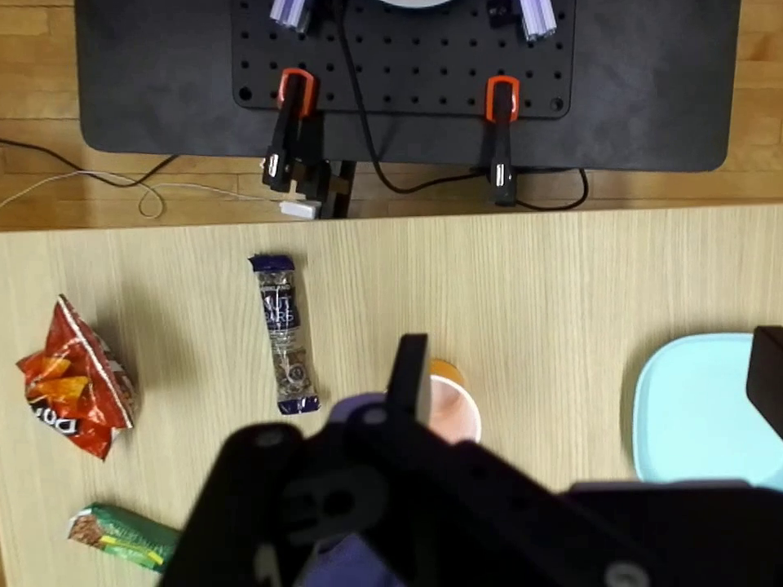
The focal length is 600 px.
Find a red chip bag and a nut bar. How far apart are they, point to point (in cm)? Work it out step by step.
Red chip bag: pixel (82, 379), depth ≈ 54.0 cm
Nut bar: pixel (282, 334), depth ≈ 58.4 cm
Difference across the image ≈ 17.0 cm
Depth difference = 58.4 - 54.0 = 4.4 cm
Distance = √(difference across the image² + depth difference²) = √(17.0² + 4.4²) = 17.6 cm
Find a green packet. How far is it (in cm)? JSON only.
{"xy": [127, 533], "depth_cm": 60.9}
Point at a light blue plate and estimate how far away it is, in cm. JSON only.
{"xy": [694, 407], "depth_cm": 61.6}
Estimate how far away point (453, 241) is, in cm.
59.8
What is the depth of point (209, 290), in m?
0.603
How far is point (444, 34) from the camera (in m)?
0.529
